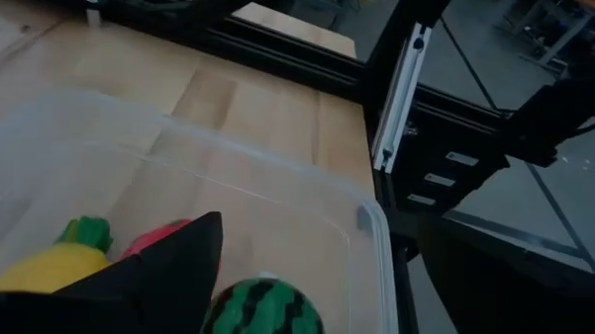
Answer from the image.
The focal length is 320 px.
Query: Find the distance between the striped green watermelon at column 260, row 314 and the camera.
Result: 13.3 centimetres
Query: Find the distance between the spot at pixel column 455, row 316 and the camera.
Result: 8.6 centimetres
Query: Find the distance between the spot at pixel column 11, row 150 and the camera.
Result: 20.8 centimetres
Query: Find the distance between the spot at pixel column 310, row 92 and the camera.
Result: 37.5 centimetres
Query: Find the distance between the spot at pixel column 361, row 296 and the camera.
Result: 22.1 centimetres
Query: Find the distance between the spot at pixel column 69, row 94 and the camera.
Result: 25.7 centimetres
